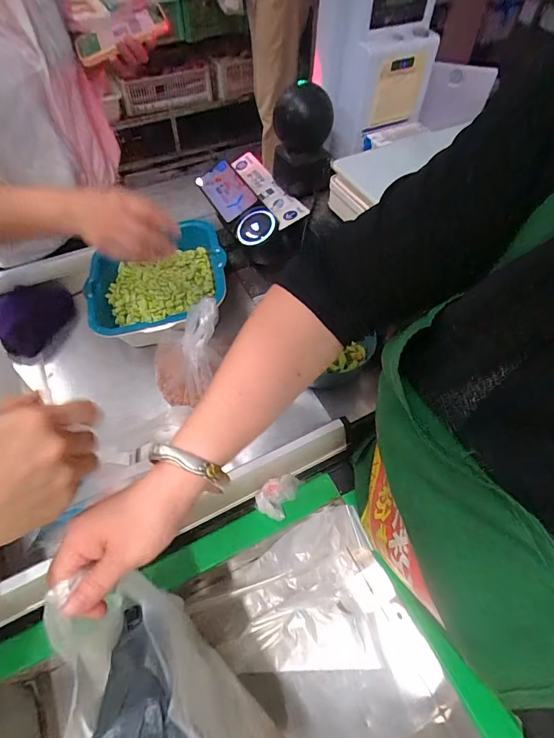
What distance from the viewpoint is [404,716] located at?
1.678ft

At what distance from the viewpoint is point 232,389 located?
0.314 m

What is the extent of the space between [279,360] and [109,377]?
479mm

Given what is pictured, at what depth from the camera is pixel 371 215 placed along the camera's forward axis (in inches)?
12.01

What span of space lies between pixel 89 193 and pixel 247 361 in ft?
0.985

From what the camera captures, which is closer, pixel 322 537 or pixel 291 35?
pixel 322 537

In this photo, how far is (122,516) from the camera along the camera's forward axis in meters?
0.276

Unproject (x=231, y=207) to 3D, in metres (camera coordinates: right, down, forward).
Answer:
(-0.083, -0.293, 0.718)

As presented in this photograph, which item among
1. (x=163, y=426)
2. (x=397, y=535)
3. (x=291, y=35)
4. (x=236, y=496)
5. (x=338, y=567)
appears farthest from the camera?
(x=291, y=35)

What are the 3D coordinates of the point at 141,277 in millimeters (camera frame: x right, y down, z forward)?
(-243, -165, 714)

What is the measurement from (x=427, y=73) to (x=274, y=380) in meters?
0.611

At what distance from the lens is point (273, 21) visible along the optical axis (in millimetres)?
1425

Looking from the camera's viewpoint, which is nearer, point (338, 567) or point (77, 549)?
point (77, 549)

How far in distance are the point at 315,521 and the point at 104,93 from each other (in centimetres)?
233.1

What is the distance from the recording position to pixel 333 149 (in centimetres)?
67.0

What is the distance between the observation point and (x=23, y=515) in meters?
0.234

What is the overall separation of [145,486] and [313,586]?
397 millimetres

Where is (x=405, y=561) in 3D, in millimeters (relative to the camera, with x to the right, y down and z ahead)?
(108, 161, 332)

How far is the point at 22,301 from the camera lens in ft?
2.473

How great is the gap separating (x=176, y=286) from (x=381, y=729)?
695 millimetres

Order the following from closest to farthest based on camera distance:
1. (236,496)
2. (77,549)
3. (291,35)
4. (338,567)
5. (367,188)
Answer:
(77,549), (236,496), (338,567), (367,188), (291,35)

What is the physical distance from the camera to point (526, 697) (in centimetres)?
20.6

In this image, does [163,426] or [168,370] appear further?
[168,370]
